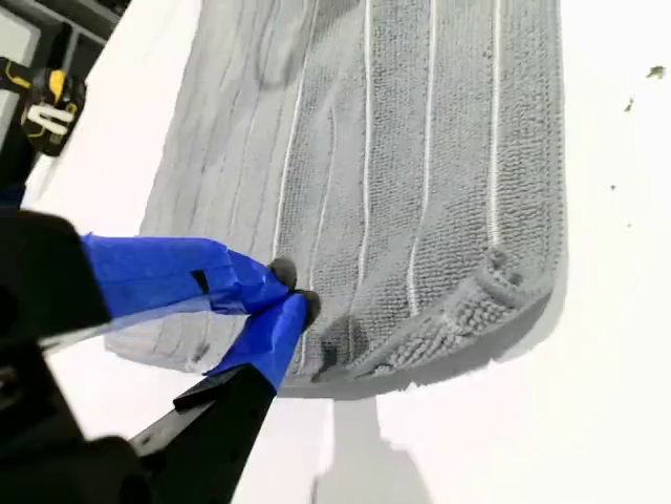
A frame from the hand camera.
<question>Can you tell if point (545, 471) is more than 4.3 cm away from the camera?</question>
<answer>Yes.</answer>
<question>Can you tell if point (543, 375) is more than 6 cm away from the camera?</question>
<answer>Yes.</answer>
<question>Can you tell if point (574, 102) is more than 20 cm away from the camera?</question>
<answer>No.</answer>
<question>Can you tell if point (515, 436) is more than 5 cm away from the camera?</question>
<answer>Yes.</answer>
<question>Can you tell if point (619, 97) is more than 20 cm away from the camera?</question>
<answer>No.</answer>
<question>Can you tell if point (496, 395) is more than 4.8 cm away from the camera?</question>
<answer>Yes.</answer>
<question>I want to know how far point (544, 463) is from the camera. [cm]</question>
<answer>9.1 cm.</answer>
